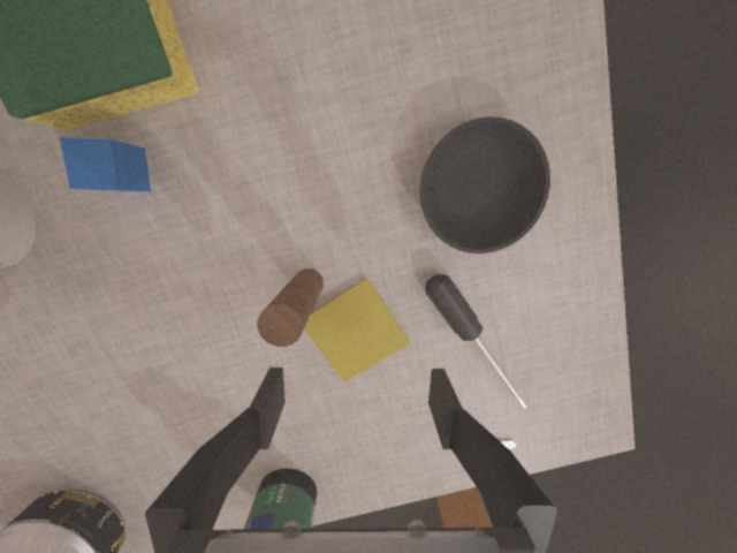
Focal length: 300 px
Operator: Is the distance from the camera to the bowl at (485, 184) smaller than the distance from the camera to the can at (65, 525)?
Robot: yes
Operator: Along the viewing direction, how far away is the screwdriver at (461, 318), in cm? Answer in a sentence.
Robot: From the viewpoint of this photo, the screwdriver at (461, 318) is 20.6 cm away.
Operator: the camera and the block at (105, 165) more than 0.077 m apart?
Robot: yes
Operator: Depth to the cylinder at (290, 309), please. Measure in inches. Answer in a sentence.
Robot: The camera sees the cylinder at (290, 309) at a depth of 5.5 in.
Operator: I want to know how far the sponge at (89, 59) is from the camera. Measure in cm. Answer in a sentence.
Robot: In this image, the depth of the sponge at (89, 59) is roughly 15.2 cm.
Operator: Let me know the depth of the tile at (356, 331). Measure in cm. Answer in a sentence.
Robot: The tile at (356, 331) has a depth from the camera of 22.3 cm.
